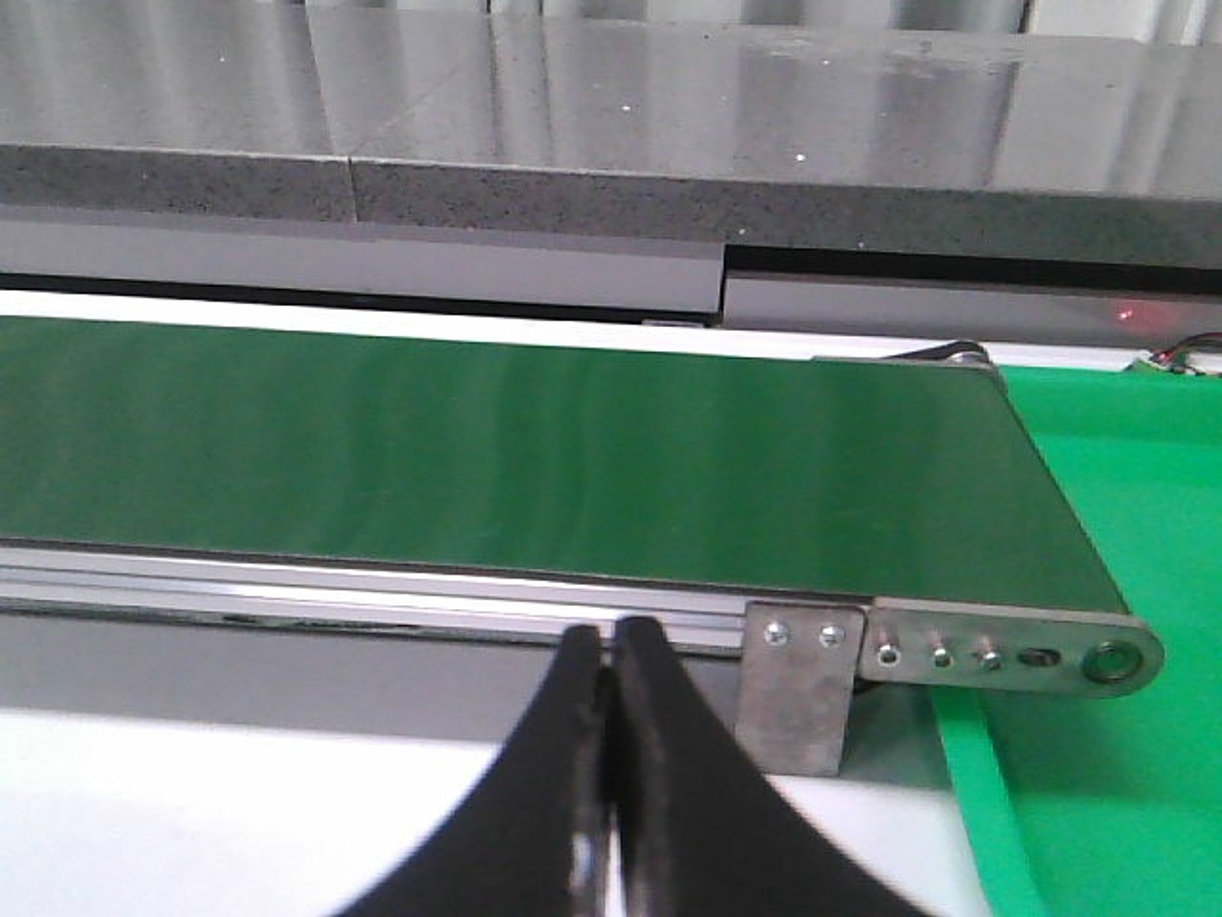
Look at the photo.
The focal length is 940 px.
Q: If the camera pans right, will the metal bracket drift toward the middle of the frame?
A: yes
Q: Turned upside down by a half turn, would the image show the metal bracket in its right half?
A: no
